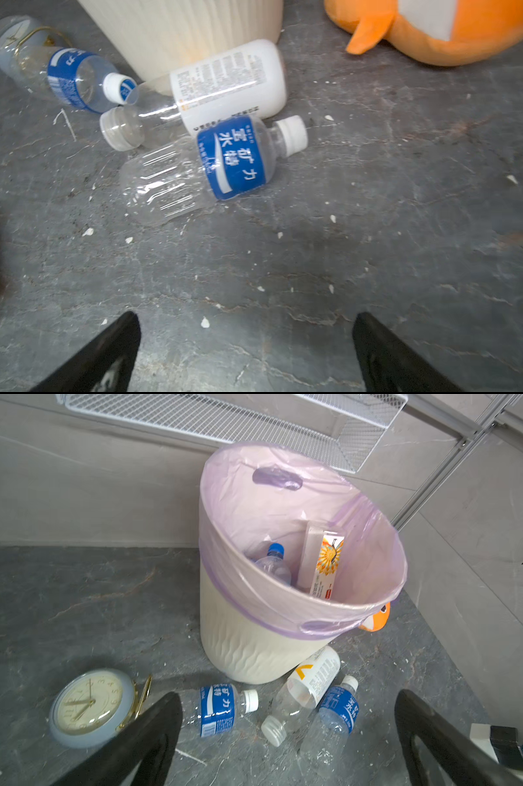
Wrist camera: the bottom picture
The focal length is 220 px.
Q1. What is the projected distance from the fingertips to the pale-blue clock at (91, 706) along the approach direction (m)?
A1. 0.125 m

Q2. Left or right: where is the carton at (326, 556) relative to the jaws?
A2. right

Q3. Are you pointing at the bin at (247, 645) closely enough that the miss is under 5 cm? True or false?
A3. false

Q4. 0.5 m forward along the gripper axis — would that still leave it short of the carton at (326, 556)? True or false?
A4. false

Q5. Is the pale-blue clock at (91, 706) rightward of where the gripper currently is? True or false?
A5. false

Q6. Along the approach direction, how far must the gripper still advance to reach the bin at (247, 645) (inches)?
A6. 5.9 in

